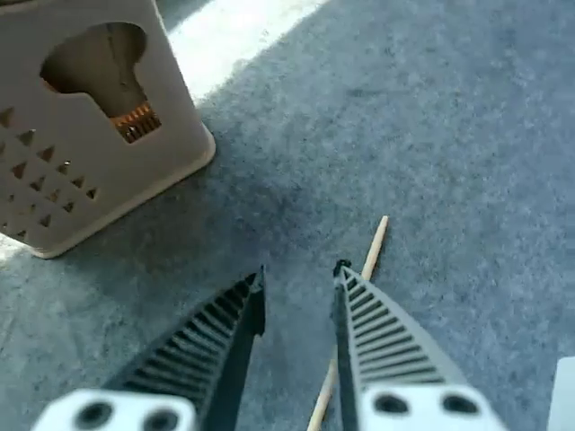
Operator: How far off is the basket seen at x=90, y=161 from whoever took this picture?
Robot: 22.9cm
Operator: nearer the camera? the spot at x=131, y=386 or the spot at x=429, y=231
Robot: the spot at x=131, y=386
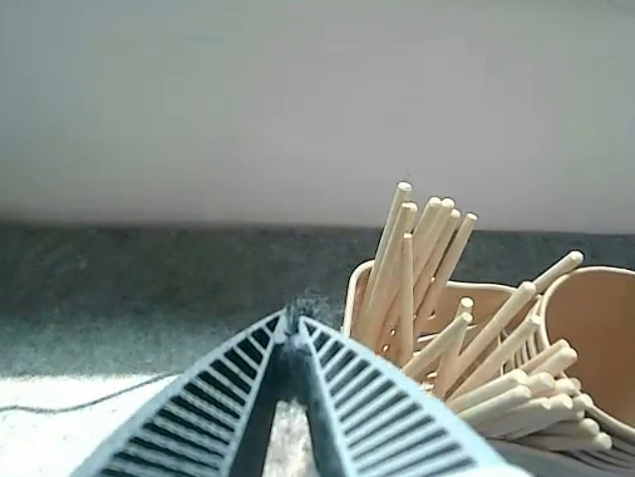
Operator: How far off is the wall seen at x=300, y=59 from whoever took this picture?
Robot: 34.9cm
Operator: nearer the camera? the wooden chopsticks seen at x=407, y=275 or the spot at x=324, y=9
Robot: the wooden chopsticks seen at x=407, y=275
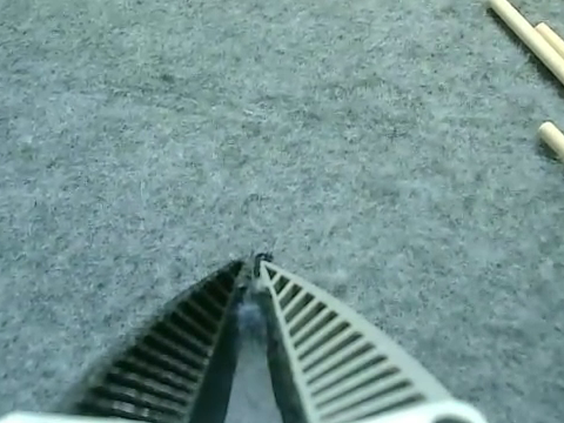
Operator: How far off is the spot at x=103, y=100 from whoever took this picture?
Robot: 22.2cm
